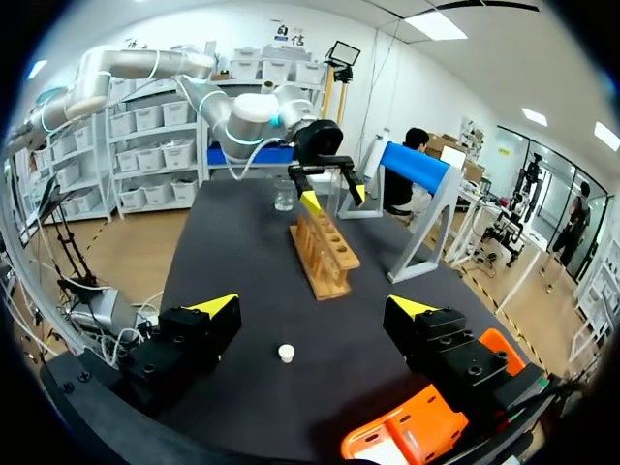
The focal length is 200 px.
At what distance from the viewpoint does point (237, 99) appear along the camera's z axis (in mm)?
371

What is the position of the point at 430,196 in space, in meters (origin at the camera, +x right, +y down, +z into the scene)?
(1.212, -0.313, 1.869)

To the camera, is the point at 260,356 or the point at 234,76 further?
the point at 234,76

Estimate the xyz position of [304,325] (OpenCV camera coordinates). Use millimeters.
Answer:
(-16, 165, 311)

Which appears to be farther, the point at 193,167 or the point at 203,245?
the point at 193,167

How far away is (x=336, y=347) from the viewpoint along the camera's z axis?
28.1 centimetres

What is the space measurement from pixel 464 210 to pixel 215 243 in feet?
13.896

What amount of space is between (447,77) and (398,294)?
13.738 ft

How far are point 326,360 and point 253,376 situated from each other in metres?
0.112

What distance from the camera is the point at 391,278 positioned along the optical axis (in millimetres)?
417

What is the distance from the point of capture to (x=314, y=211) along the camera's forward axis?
341 mm

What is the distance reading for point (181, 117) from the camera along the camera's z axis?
1437mm

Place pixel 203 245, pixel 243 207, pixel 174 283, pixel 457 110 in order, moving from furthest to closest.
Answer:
pixel 457 110
pixel 243 207
pixel 203 245
pixel 174 283

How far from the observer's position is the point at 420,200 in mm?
1797

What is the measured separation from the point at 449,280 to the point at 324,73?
206.0 centimetres

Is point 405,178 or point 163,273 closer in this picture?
point 163,273

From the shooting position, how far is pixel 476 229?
169.6 cm

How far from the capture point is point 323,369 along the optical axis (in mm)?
245

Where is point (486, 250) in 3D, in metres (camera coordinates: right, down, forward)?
(2.406, 0.338, 2.080)

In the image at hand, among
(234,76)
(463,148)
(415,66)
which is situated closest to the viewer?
(234,76)

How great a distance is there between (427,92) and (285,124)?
352.8 cm

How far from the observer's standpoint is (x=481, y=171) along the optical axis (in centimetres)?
273.7

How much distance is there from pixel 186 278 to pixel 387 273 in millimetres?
434
